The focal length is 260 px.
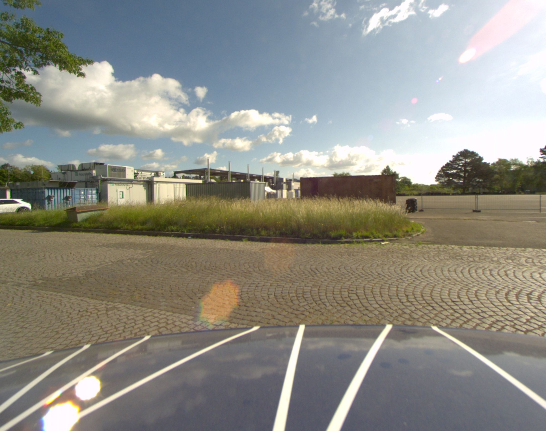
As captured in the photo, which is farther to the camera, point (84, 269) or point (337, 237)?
point (337, 237)

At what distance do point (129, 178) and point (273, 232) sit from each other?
32636mm

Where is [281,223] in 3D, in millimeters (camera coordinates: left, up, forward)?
(-404, -311, 10295)

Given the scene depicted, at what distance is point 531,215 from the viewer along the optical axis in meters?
13.9

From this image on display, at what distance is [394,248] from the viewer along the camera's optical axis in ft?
25.9

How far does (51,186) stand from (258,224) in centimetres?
2878

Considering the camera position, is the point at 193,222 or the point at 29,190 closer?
the point at 193,222

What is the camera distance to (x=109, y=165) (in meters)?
33.9

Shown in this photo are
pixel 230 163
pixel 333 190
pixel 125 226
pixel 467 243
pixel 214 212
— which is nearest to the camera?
pixel 467 243

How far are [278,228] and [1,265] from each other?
7623 millimetres

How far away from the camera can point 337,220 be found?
9504mm

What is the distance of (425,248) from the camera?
308 inches

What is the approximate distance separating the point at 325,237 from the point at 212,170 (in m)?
52.4

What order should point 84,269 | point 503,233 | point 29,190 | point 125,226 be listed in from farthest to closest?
point 29,190, point 125,226, point 503,233, point 84,269

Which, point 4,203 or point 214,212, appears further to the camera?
point 4,203

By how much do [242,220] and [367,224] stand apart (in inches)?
205

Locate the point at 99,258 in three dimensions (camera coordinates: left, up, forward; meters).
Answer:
(4.78, -1.14, 7.94)

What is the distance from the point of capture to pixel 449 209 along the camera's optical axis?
19811 millimetres

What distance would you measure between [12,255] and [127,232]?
4.29 metres

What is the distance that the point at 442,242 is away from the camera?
8.14 metres

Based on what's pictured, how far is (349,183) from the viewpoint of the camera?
15.6 m

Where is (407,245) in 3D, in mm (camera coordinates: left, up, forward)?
(-4455, -1001, 8121)

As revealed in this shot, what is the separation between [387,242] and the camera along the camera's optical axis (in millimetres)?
8465
